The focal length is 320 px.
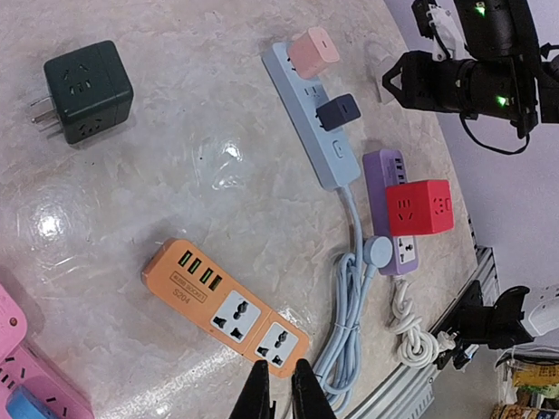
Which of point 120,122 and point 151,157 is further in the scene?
point 151,157

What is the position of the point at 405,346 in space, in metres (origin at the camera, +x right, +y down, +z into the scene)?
(0.170, 0.184, 0.382)

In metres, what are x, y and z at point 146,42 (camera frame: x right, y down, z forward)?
(-0.130, -0.164, 0.266)

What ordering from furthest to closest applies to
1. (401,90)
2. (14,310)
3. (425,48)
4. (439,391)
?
(425,48) → (439,391) → (401,90) → (14,310)

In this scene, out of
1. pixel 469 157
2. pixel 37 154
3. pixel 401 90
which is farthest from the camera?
pixel 469 157

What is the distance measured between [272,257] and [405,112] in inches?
13.29

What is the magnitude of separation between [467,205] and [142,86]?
65.7 cm

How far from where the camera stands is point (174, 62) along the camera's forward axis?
280 millimetres

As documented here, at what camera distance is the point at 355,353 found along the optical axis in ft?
1.064

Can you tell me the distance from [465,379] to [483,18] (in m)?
0.620

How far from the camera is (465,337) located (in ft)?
1.492

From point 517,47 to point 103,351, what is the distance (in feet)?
1.411

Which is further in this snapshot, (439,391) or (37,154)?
(439,391)

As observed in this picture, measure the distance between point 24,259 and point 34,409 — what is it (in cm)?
12.2

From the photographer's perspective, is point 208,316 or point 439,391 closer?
point 208,316

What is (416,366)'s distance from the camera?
0.369 metres

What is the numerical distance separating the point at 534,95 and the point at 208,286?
0.328 metres

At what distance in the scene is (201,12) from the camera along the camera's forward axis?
0.990 ft

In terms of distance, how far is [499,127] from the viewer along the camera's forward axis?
1.613 ft

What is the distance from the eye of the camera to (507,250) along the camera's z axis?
0.582 metres

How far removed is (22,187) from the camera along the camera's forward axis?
19.7cm

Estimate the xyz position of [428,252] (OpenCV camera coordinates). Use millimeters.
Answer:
(235, 68, 464)

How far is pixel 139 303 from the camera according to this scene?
0.783 ft
